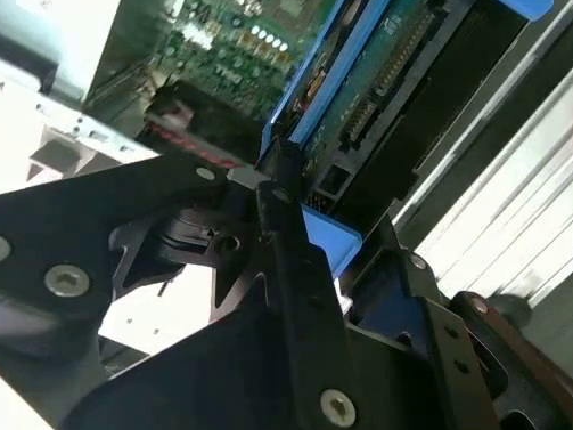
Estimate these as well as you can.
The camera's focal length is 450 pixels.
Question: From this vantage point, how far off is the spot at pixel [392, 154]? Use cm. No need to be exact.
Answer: 12

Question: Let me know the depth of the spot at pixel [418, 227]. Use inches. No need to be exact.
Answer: 13

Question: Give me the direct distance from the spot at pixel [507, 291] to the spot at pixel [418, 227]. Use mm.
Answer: 321

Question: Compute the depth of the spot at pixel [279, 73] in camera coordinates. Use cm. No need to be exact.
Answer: 43

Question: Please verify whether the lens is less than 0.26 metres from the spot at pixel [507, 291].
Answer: no

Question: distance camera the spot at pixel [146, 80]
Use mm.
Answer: 408

